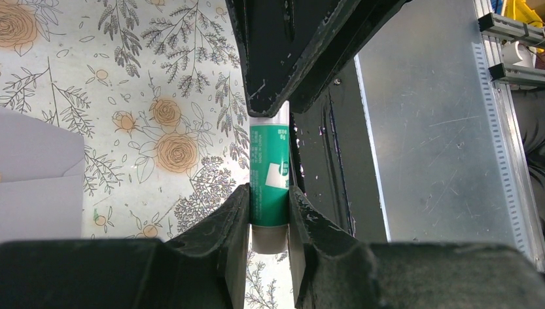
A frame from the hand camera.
How far is the floral desk at (125, 62) from where the picture was taken? Use meters.
Answer: About 0.27 m
How far is the green-and-white glue stick at (268, 170) from where the picture was taken? Use meters.
Answer: About 0.13 m
How far is the pale lavender paper envelope at (33, 181) from where the picture was taken? Use meters.
Answer: About 0.22 m
How far is pixel (424, 145) from where the picture was taken? Use meters.
Answer: About 0.45 m
How far is pixel (377, 115) from where the picture was taken? Use meters.
Answer: About 0.41 m
How far is pixel (239, 258) from where the picture was taken? Use meters.
Answer: About 0.10 m
